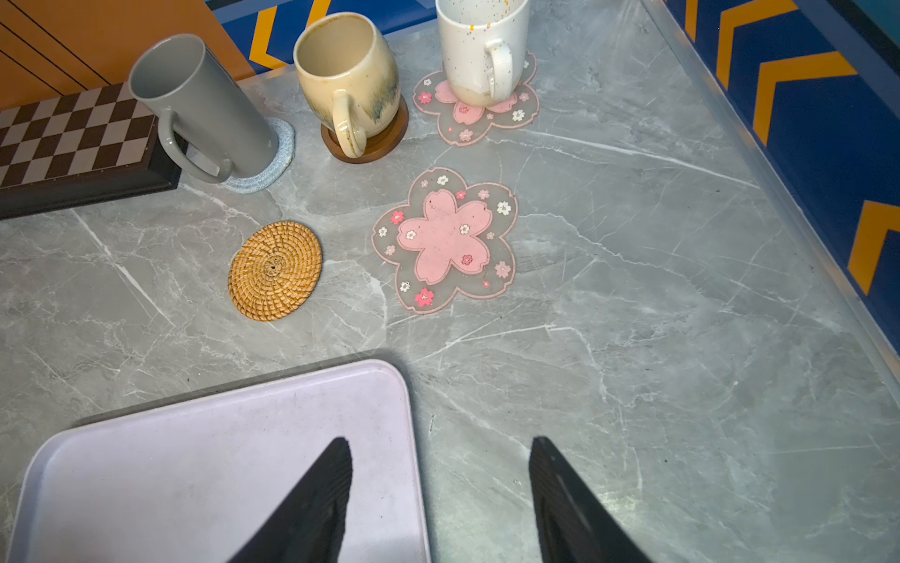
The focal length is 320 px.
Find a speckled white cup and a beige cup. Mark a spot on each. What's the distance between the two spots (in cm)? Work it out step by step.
Speckled white cup: at (480, 44), depth ≈ 29.4 cm
Beige cup: at (348, 73), depth ≈ 29.1 cm
Difference in the image plane ≈ 12.5 cm
Depth difference = 29.4 − 29.1 = 0.3 cm
Total distance = √(difference in the image plane² + depth difference²) = √(12.5² + 0.3²) = 12.5 cm
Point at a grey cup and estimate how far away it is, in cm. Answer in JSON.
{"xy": [204, 102], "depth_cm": 30.4}
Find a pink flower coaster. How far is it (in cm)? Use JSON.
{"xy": [521, 115], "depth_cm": 36.1}
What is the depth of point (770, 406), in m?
0.240
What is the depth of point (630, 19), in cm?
38.5
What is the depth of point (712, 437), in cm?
23.9
